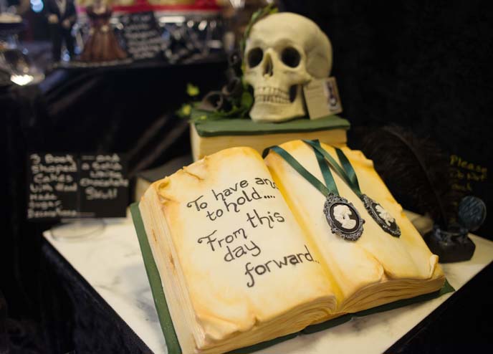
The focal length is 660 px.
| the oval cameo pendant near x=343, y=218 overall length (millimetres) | 53 |
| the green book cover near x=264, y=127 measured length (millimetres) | 194 |
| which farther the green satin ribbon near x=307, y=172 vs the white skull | white skull |
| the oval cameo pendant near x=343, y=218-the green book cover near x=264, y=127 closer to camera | oval cameo pendant |
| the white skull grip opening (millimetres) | 113 |
